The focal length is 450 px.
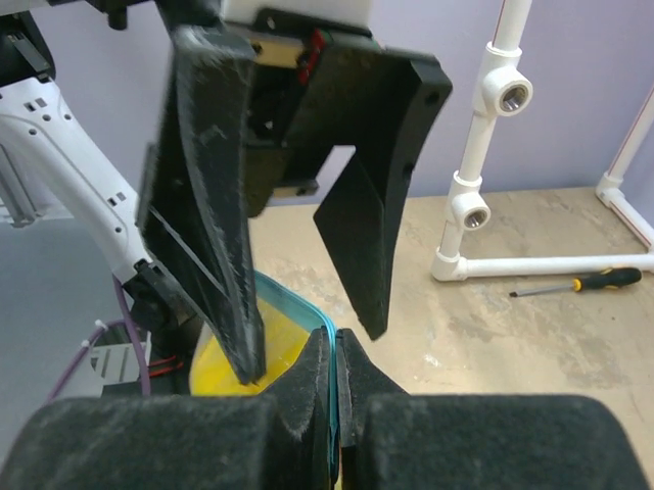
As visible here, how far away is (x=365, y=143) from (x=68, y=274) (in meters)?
0.562

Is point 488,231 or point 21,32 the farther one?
point 488,231

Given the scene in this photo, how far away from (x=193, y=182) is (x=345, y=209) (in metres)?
0.086

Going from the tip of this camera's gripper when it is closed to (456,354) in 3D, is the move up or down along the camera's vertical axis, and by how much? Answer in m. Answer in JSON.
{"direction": "down", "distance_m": 0.108}

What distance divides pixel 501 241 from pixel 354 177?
1.860 feet

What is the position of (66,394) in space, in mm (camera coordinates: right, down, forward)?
(-283, 163, 485)

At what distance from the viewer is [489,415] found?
3.2 centimetres

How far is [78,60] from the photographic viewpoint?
0.583m

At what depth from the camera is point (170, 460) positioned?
0.102 feet

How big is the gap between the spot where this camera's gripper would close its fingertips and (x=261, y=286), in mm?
37

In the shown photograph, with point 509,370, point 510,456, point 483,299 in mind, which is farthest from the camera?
point 483,299

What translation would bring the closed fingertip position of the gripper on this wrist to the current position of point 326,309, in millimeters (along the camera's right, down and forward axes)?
(-3, 58, 443)

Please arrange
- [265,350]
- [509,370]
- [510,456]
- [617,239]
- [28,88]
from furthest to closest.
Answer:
[617,239] > [509,370] > [28,88] > [265,350] > [510,456]

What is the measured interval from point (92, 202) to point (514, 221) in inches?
24.67

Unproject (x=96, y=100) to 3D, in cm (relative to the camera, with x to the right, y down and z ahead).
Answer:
(-31.8, -19.9, 62.0)

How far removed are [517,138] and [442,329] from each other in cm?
39.7

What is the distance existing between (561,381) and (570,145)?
18.36 inches

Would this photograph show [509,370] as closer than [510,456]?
No

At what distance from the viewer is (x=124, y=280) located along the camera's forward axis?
1.427 feet

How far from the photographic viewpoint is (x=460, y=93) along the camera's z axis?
694mm

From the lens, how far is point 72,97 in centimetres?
61.3

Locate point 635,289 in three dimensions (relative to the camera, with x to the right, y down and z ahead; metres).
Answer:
(0.454, 0.065, 0.634)

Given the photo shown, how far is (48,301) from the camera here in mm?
575

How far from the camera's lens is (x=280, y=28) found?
0.153m

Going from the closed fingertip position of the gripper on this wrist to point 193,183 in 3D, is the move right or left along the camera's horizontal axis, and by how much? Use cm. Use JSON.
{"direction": "left", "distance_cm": 4.5}

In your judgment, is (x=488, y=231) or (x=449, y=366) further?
(x=488, y=231)

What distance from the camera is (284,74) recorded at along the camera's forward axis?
6.70 inches
